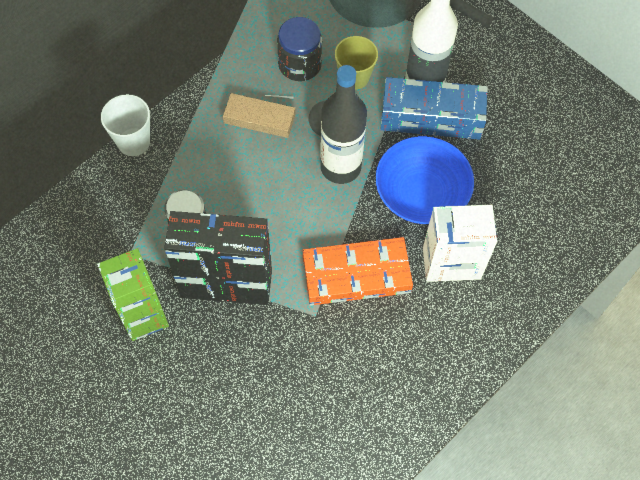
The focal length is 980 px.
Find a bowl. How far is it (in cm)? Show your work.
Pixel: (423, 178)
Edge pixels: (381, 198), (465, 157)
Size in pixels = √((465 - 381)² + (198 - 157)²) = 93 px
Real size ≈ 16.9 cm
Depth = focal length × real size / size in pixels = 980 × 16.9 / 93 = 178.1 cm
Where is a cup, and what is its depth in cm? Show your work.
Pixel: (127, 122)
Edge pixels: (125, 95), (125, 154)
Size in pixels = 154 - 95 = 59 px
Real size ≈ 10.7 cm
Depth = focal length × real size / size in pixels = 980 × 10.7 / 59 = 177.7 cm
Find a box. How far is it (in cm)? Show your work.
Pixel: (357, 271)
Edge pixels: (305, 277), (408, 264)
Size in pixels = √((408 - 305)² + (277 - 264)²) = 104 px
Real size ≈ 17.8 cm
Depth = focal length × real size / size in pixels = 980 × 17.8 / 104 = 167.7 cm
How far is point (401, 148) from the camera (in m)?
1.784
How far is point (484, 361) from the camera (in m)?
1.661
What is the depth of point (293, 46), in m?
1.794
